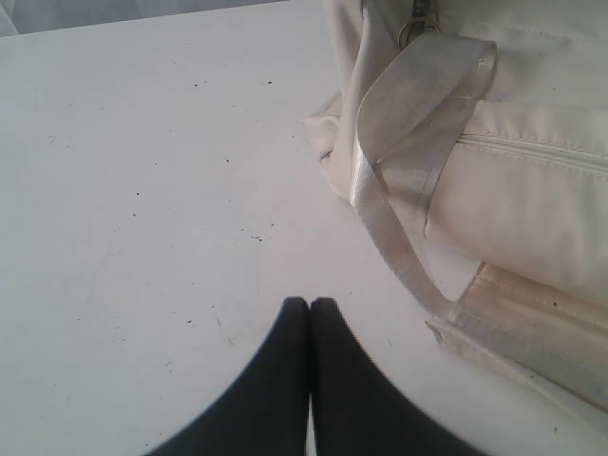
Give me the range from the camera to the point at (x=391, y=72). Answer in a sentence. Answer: I'd say 26.9cm.
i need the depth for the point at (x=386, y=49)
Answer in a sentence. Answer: It's roughly 28.8cm from the lens.
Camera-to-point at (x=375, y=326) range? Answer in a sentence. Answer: It's about 26.4cm away.
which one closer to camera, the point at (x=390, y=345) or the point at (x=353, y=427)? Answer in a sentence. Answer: The point at (x=353, y=427) is closer to the camera.
